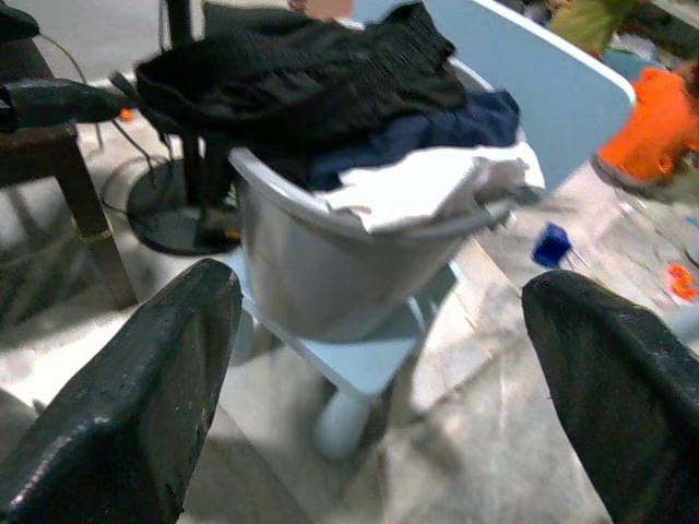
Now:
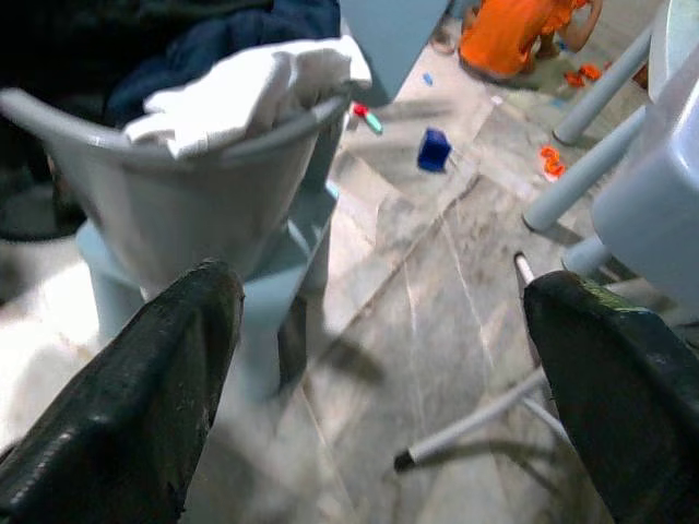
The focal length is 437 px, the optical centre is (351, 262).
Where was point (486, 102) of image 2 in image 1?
[614, 206]
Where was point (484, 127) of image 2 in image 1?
[608, 231]
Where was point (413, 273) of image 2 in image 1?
[510, 367]
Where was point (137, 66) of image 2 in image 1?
[342, 143]
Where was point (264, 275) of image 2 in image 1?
[377, 339]
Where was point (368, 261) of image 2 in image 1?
[466, 343]
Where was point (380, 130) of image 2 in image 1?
hidden
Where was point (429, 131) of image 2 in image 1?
[551, 226]
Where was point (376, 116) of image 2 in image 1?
hidden
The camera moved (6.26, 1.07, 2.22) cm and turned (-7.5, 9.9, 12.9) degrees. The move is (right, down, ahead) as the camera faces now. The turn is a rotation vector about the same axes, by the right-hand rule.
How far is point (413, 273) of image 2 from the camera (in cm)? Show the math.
Same point in image 1: (510, 367)
Lens distortion: small
Without the rotation = (510, 367) rotated by (7.5, -9.9, -12.9) degrees = (439, 278)
Disparity in x = 439 - 413 = 26 px
Pixels from centre = 439 - 351 = 88 px
Depth = (focal length * move right - pixels from centre * move ahead) / disparity = (437 * 6.26 - 88 * 2.22) / 26 = (2735.62 - 195.36) / 26 = 2540.26 / 26 = 97.7 cm
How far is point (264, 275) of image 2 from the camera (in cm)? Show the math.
Same point in image 1: (377, 339)
Lens distortion: small
Without the rotation = (377, 339) rotated by (7.5, -9.9, -12.9) degrees = (312, 282)
Disparity in x = 312 - 264 = 48 px
Pixels from centre = 312 - 351 = -39 px
Depth = (focal length * move right - pixels from centre * move ahead) / disparity = (437 * 6.26 - (-39) * 2.22) / 48 = (2735.62 - (-86.58)) / 48 = 2822.2 / 48 = 58.8 cm
